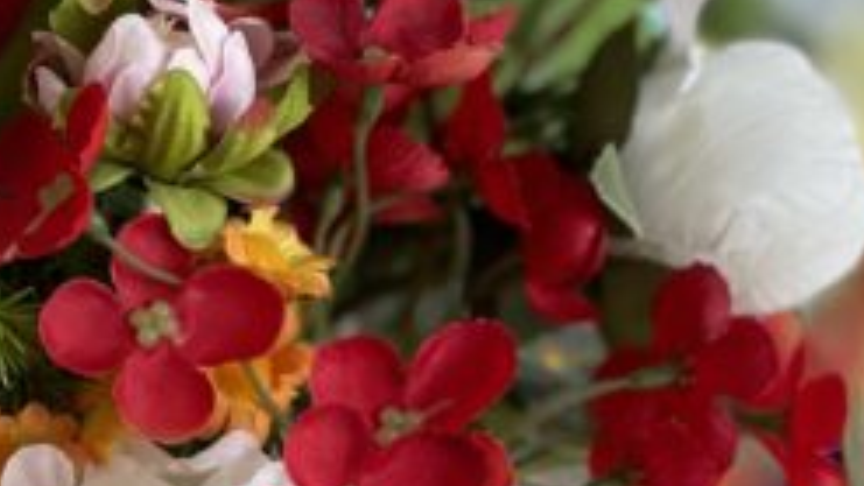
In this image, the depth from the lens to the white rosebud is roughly 63.0 centimeters.
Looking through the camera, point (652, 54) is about 66.1 centimeters away.
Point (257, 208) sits 60.1 centimeters from the camera.
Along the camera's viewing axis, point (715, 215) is 63.5 centimeters out.
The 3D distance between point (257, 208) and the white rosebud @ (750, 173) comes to 9.1 centimeters.
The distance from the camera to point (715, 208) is 63.5 centimeters.
